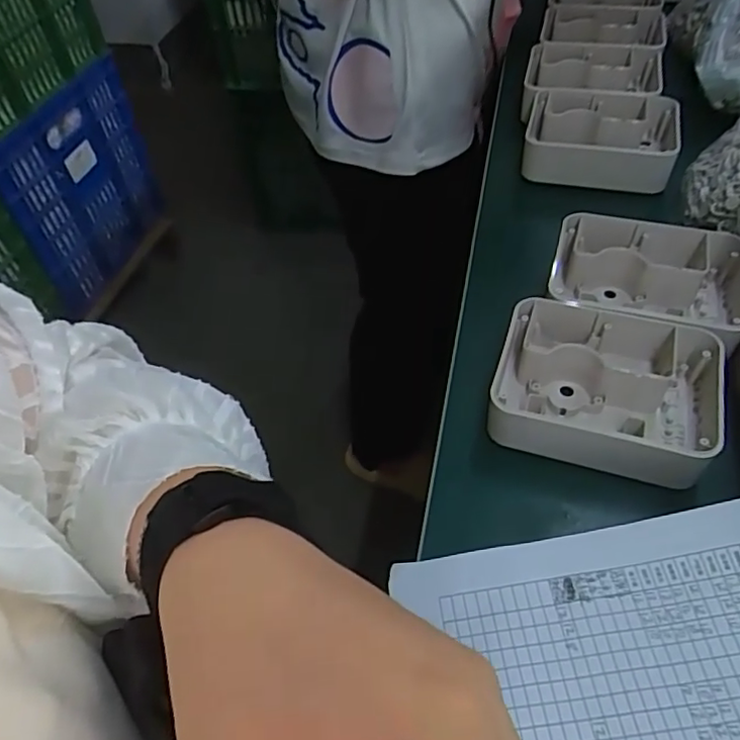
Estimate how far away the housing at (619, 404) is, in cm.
38.6
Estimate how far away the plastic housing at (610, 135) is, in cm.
55.9
